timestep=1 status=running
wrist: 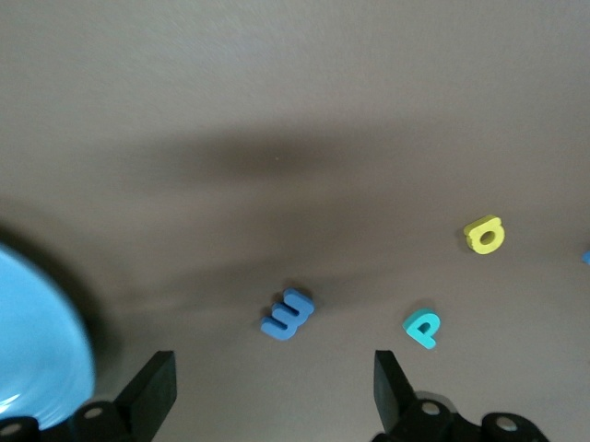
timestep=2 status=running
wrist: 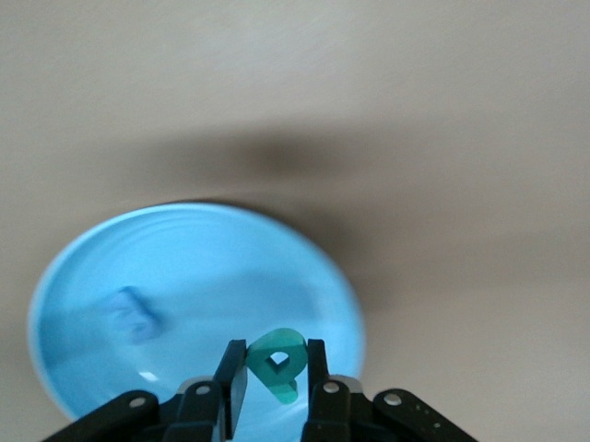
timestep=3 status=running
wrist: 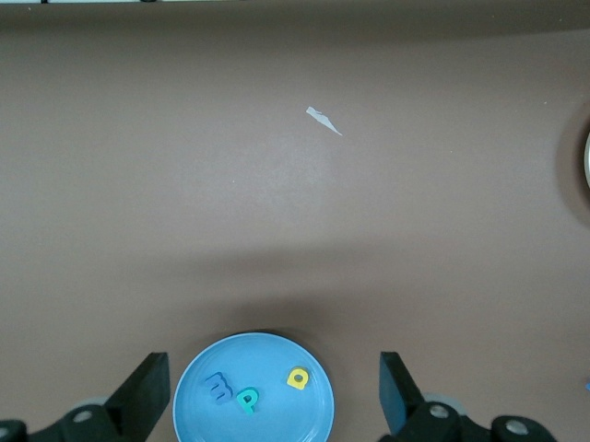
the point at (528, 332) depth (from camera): 48.0 cm
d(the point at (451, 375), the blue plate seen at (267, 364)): 24.7 cm
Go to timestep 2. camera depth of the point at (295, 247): 21.2 cm
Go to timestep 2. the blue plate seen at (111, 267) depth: 21.5 cm
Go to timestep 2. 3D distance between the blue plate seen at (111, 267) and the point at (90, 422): 13.2 cm
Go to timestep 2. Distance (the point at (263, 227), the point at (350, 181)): 5.9 cm
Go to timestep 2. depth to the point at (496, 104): 20.4 cm
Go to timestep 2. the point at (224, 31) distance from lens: 18.4 cm
